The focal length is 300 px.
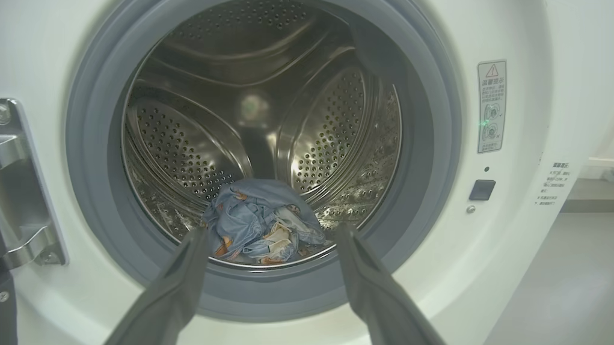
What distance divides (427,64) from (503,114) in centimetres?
9.0

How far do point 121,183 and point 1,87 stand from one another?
9.8cm

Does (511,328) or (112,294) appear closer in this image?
(112,294)

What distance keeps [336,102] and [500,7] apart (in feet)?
1.038

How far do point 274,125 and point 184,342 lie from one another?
34.8 cm

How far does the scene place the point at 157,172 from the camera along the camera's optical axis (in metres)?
0.442

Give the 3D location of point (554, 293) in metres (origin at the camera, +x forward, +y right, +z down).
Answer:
(0.824, 0.676, 0.330)

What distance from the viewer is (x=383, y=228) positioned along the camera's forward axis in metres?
0.313

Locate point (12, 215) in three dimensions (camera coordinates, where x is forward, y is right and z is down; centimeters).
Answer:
(17.8, -20.4, 3.0)

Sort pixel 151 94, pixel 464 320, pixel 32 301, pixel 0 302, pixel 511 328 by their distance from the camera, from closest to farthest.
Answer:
pixel 0 302 → pixel 32 301 → pixel 464 320 → pixel 151 94 → pixel 511 328

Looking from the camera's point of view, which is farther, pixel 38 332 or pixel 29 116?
pixel 38 332

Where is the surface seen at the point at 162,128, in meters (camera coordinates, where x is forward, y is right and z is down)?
(0.453, -0.232, -0.070)

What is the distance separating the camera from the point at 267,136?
0.510 m

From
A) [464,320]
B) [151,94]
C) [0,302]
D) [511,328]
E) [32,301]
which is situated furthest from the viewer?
[511,328]

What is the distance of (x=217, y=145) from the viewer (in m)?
0.488

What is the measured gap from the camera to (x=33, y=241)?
190mm

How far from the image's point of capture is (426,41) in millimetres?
213

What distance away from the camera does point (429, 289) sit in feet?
1.081

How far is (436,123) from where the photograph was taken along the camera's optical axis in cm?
24.4

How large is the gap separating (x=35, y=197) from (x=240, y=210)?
0.245m

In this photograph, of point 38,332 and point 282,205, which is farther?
point 282,205

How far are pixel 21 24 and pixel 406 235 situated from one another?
0.333 metres

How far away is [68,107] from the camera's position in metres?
0.175
